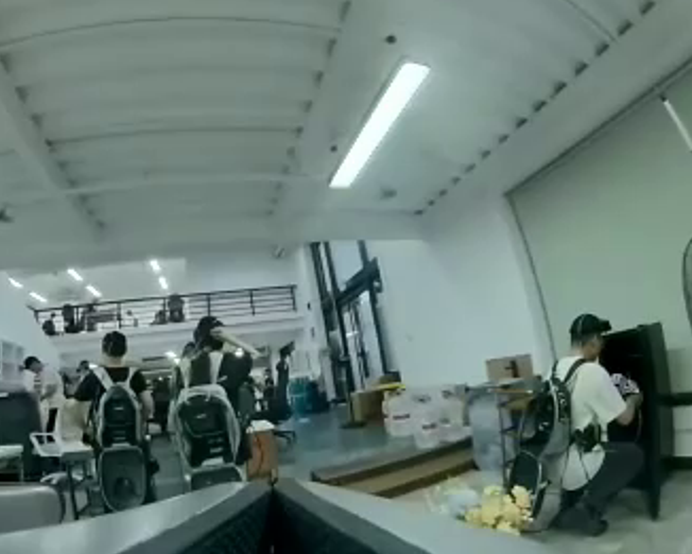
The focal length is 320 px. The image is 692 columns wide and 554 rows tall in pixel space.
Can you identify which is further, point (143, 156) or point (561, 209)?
point (561, 209)

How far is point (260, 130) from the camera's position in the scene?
214.5cm

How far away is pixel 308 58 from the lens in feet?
5.60

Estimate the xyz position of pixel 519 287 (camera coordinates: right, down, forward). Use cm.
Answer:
(165.4, 7.0, 300.8)

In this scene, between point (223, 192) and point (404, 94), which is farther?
point (223, 192)

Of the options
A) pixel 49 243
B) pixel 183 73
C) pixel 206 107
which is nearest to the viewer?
pixel 183 73

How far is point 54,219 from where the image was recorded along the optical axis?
213.0cm

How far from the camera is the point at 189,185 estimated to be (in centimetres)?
247.0

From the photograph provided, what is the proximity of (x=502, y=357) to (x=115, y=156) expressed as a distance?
3817 millimetres

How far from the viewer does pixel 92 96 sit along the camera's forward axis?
4.531 feet

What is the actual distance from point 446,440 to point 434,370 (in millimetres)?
1085

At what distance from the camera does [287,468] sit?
8.722 feet

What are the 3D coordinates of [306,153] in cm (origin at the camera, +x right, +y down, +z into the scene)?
(-28.1, -96.6, 245.7)

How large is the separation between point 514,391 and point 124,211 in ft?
12.00

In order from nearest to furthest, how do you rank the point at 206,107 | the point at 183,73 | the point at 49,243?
1. the point at 183,73
2. the point at 206,107
3. the point at 49,243

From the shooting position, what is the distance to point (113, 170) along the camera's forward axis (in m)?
1.98

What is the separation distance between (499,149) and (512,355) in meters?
1.94

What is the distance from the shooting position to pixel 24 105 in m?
1.18

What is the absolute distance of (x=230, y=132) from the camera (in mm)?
2080

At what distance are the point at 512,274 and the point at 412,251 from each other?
1.53 metres

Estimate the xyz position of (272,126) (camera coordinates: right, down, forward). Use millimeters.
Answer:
(-476, -1071, 2143)

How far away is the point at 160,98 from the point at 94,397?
208.5 cm

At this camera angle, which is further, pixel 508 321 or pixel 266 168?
pixel 508 321
